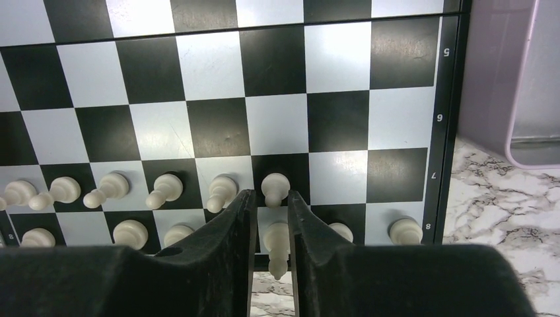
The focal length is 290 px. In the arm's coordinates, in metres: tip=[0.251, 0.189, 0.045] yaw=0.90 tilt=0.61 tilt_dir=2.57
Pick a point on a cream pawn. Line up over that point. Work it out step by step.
Cream pawn: pixel (275, 188)
Spot straight below the gripper: (272, 193)
Offset right in the image ≈ 0.002 m
Offset up in the image ≈ 0.002 m
Image right, in the arm's axes = (cos(yaw), sin(yaw)) = (cos(0.90), sin(0.90)) = (0.622, 0.783)
Image up, in the arm's axes = (-sin(yaw), cos(yaw)) = (-0.783, 0.622)
Move = offset right × image right + offset up × image up = 0.002 × (0.622, 0.783) + 0.002 × (-0.783, 0.622) = (0.000, 0.003) m
Goal = tip + move = (0.251, 0.189) + (0.000, 0.003) = (0.251, 0.192) m
Distance to move = √(0.000² + 0.003²) = 0.003 m
Lined up before the move (within 0.02 m)? 0.003 < 0.02, so yes
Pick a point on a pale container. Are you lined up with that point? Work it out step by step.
Pale container: pixel (508, 79)
Spot straight below the gripper: (272, 193)
Offset right in the image ≈ 0.097 m
Offset up in the image ≈ 0.058 m
Image right, in the arm's axes = (cos(yaw), sin(yaw)) = (cos(0.90), sin(0.90)) = (0.622, 0.783)
Image up, in the arm's axes = (-sin(yaw), cos(yaw)) = (-0.783, 0.622)
Move = offset right × image right + offset up × image up = 0.097 × (0.622, 0.783) + 0.058 × (-0.783, 0.622) = (0.015, 0.112) m
Goal = tip + move = (0.251, 0.189) + (0.015, 0.112) = (0.266, 0.301) m
Distance to move = √(0.015² + 0.112²) = 0.113 m
Lined up (within 0.02 m)? 0.113 ≥ 0.02, so no
